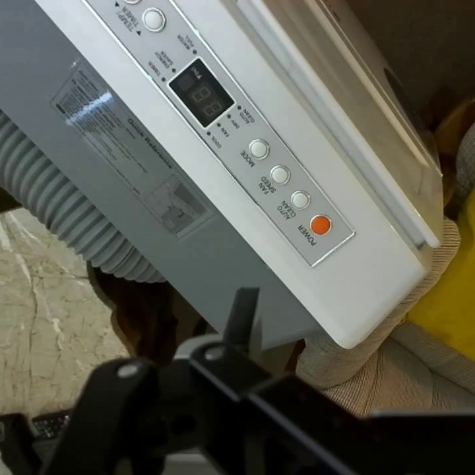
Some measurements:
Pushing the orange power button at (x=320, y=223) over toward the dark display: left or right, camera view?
Left.
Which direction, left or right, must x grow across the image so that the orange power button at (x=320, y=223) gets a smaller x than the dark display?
Left.
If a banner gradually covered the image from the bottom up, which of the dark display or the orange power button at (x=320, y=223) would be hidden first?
The orange power button.
